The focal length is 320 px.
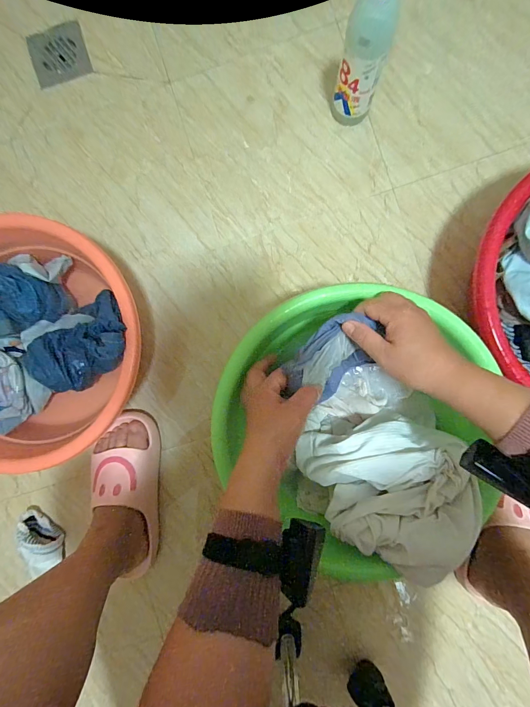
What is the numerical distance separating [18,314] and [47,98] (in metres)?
0.393

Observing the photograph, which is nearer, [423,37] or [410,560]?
[410,560]

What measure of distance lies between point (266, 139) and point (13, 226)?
404mm

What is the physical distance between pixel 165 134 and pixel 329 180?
28.8 centimetres

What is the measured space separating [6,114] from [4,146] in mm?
52

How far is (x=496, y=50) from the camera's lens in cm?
52.0

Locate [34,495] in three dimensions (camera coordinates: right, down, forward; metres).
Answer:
(-0.394, 0.242, 0.553)

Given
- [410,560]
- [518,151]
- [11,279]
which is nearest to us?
[410,560]

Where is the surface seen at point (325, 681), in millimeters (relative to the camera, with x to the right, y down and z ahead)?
(93, 507, 501)

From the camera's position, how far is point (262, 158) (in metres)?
0.541

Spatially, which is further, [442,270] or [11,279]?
[442,270]

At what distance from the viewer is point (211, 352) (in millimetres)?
548

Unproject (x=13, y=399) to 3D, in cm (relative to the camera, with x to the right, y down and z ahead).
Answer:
(-36.3, 6.7, 46.6)

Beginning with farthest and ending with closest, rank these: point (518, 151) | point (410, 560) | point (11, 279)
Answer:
point (518, 151) → point (11, 279) → point (410, 560)

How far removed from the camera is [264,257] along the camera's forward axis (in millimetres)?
542

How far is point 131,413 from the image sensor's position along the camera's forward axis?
0.529 metres

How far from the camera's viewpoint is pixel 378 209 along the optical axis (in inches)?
20.87

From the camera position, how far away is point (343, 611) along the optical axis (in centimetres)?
53.2

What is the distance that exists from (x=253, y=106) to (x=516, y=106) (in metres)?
0.422

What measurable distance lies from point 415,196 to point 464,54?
0.241 metres

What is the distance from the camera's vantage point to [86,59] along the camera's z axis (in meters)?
0.555

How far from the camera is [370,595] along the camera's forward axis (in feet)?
1.769

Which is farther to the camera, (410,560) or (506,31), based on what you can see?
(506,31)
